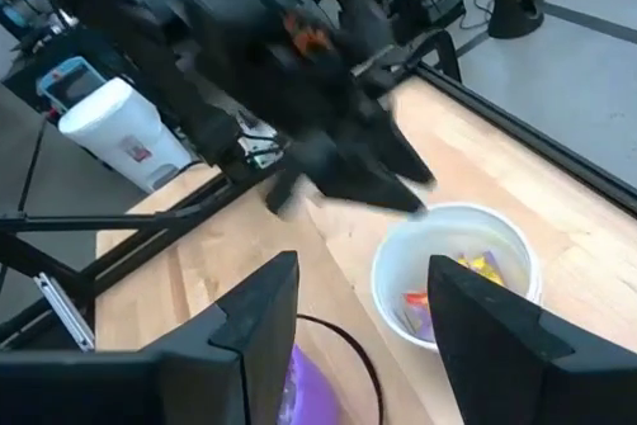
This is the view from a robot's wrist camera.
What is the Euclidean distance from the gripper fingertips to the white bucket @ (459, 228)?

34.3 cm.

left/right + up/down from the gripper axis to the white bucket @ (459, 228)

Right: 12.5 cm and down: 12.4 cm.

